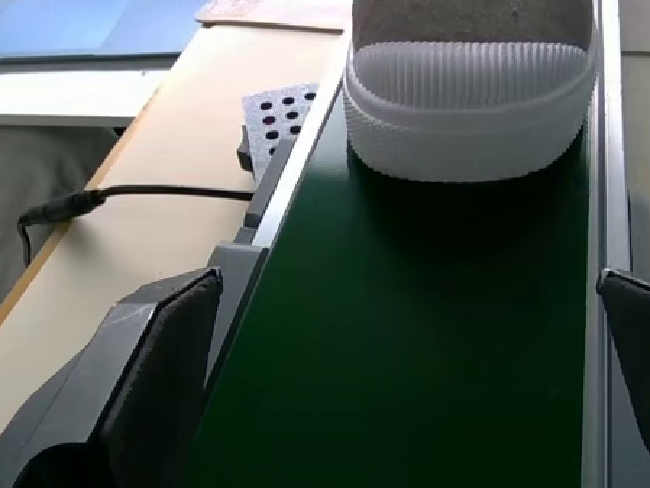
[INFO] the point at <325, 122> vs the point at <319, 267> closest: The point at <319, 267>.
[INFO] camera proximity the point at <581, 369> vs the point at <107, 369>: The point at <107, 369>.
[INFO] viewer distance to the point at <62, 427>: 0.062 metres.
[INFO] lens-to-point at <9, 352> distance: 0.220 metres.
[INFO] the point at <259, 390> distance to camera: 0.125 metres.
